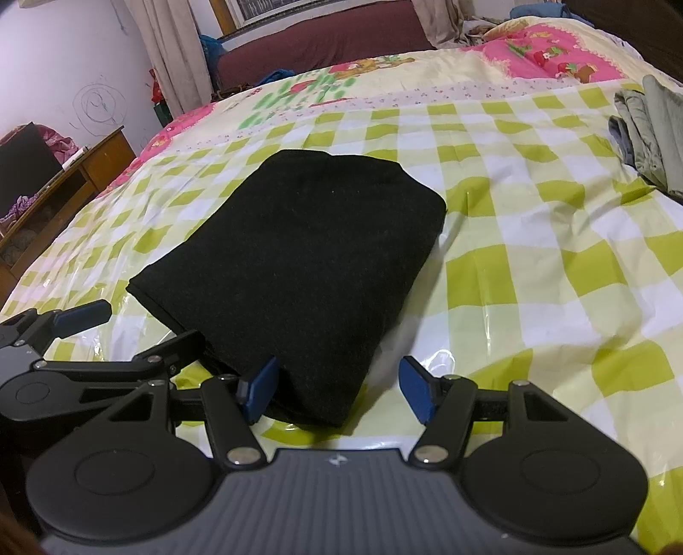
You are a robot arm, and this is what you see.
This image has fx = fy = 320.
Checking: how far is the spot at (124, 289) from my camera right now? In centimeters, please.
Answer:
I'd say 34 centimeters.
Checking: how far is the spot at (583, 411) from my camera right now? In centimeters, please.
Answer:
I'd say 13 centimeters.
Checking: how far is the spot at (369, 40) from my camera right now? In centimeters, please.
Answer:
I'd say 155 centimeters.
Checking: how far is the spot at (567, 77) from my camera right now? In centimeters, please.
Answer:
I'd say 42 centimeters.
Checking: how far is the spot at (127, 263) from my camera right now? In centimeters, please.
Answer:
I'd say 37 centimeters.
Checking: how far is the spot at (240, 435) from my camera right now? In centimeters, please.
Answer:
I'd say 6 centimeters.
